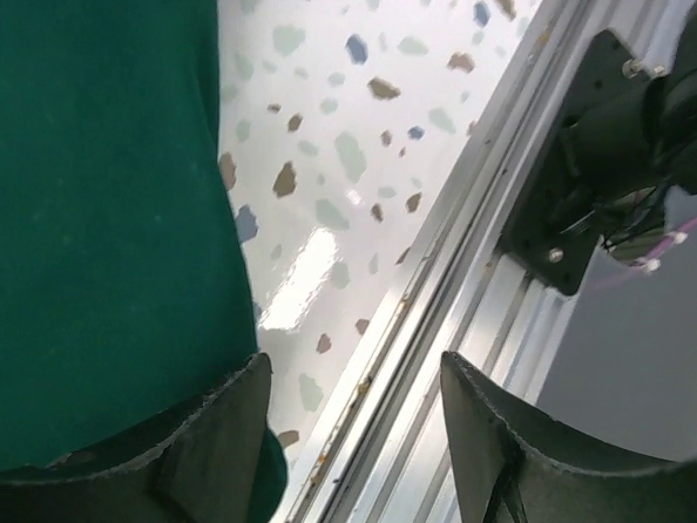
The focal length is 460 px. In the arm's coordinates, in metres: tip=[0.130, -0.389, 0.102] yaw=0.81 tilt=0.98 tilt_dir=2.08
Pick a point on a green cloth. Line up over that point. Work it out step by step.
Green cloth: at (124, 298)
Where the gripper would land: (287, 343)
Error right in the image ≈ -0.070 m
Error up in the image ≈ 0.019 m
Image right, in the arm's axes = (cos(yaw), sin(yaw)) = (cos(0.81), sin(0.81)) = (0.689, 0.724)
Image up, in the arm's axes = (-sin(yaw), cos(yaw)) = (-0.724, 0.689)
Move = error right × image right + error up × image up = -0.070 × (0.689, 0.724) + 0.019 × (-0.724, 0.689) = (-0.062, -0.038) m
Target = tip + move = (0.130, -0.389) + (-0.062, -0.038) = (0.068, -0.427) m
Distance to move = √((-0.062)² + (-0.038)²) = 0.073 m
Lined up before the move (within 0.02 m)? 0.073 ≥ 0.02, so no
